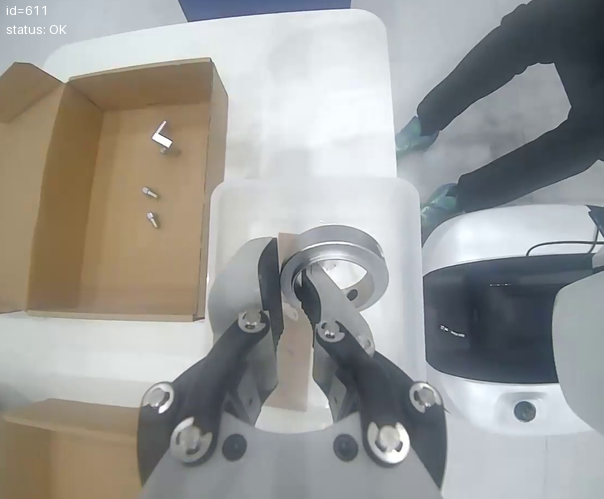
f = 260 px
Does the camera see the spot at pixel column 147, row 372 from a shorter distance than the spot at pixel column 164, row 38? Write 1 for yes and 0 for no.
1
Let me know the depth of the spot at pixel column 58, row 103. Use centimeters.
Approx. 32.9 centimetres.
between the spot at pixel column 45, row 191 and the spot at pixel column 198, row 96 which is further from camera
The spot at pixel column 198, row 96.
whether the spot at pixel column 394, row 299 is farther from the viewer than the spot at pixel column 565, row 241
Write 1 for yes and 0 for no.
0
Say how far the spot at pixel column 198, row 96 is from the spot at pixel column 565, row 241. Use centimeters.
Approx. 90.1 centimetres.
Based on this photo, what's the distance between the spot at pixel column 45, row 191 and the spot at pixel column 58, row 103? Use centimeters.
Approx. 12.4 centimetres.
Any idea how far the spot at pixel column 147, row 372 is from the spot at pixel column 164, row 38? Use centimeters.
Approx. 52.4 centimetres.
